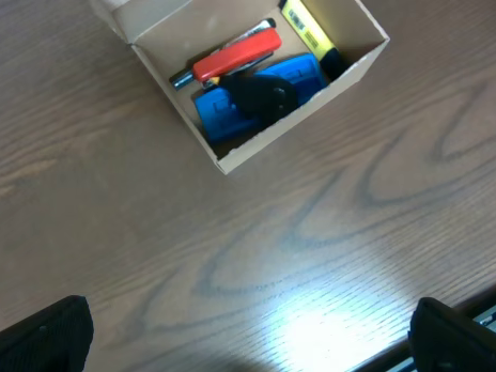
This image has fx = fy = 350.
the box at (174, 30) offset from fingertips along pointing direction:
0.29 metres.
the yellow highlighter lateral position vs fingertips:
0.08 metres right.
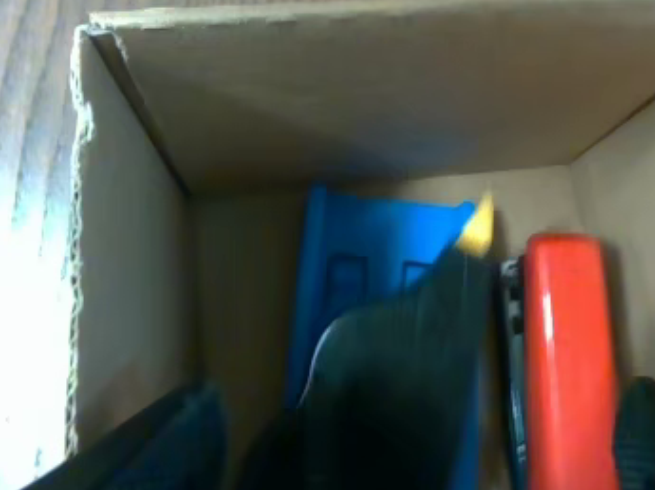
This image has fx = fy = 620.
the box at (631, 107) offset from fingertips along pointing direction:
0.10 metres.
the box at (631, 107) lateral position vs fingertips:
0.06 metres right.
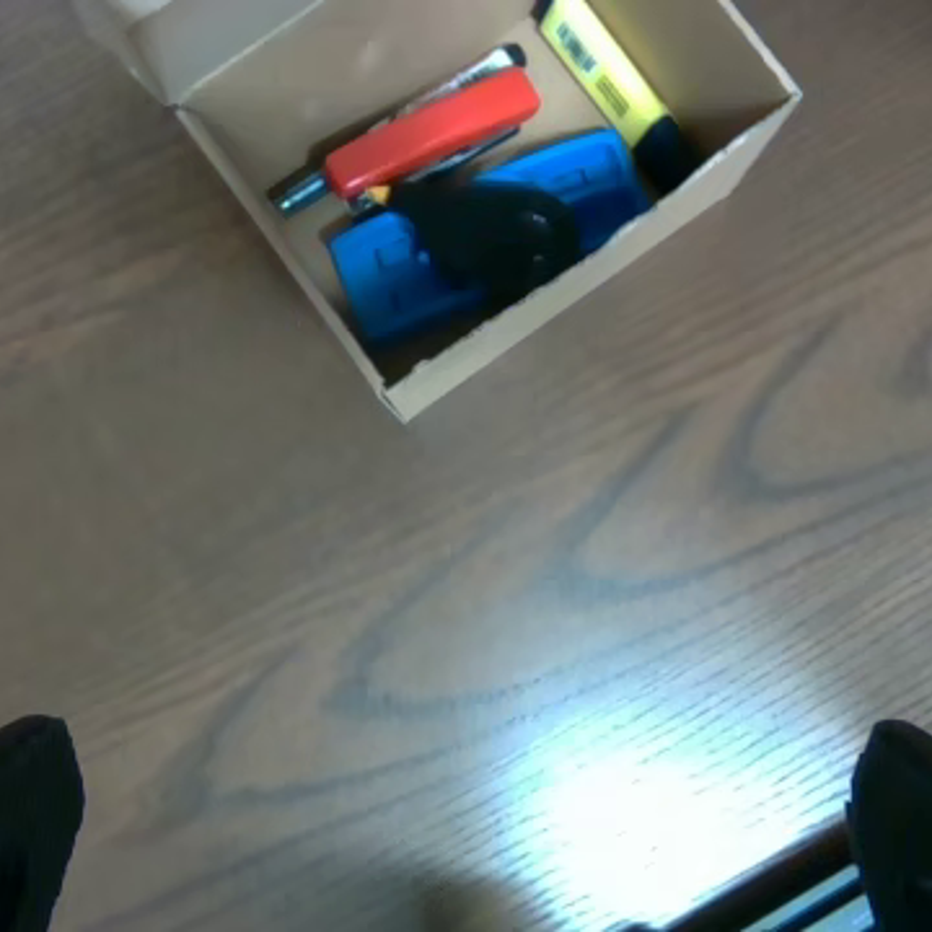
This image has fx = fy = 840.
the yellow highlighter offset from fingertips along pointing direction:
0.36 metres.
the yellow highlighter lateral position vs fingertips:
0.07 metres right.
